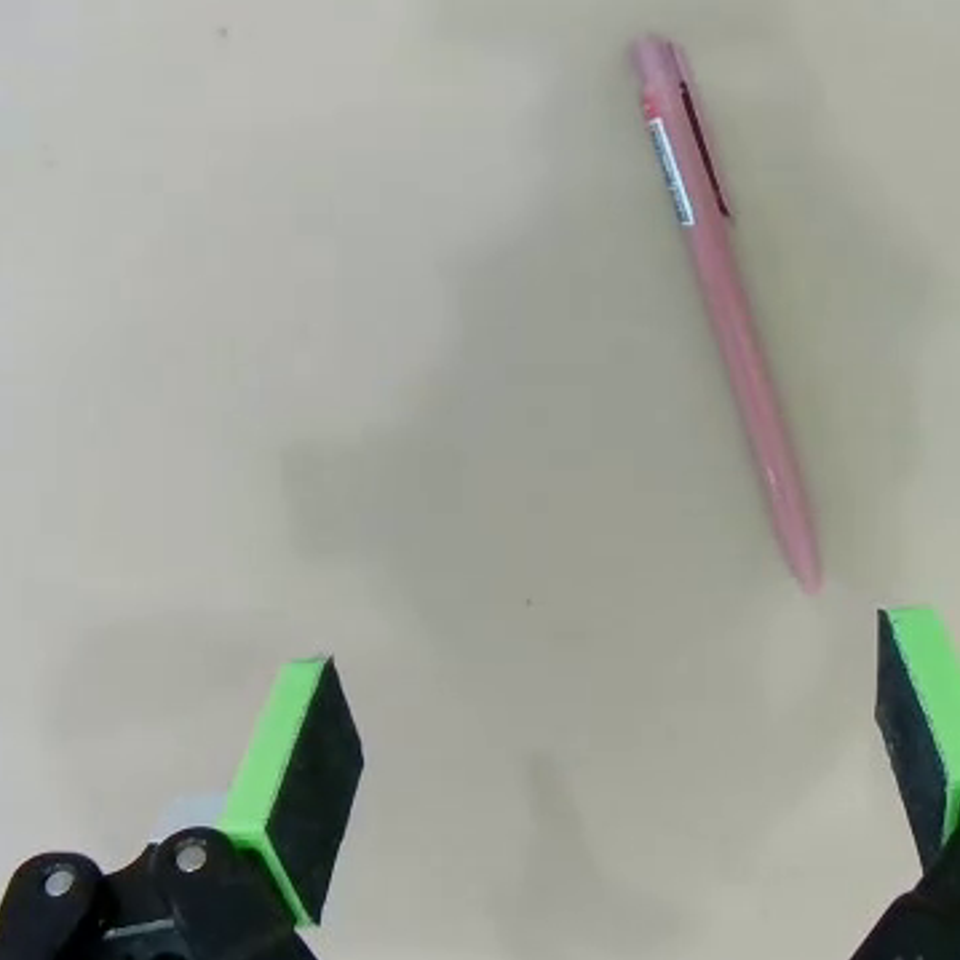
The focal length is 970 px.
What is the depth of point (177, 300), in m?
0.23
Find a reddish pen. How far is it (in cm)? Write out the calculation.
Location: (726, 311)
Endpoints: (648, 35), (814, 588)
Span in the image = sqrt((814 - 648)^2 + (588 - 35)^2) = 577 px
True span: about 14.5 cm
Depth = focal length * true span / span in the image = 970 * 14.5 / 577 = 24.4 cm
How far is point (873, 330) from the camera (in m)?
0.23
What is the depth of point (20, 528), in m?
0.24
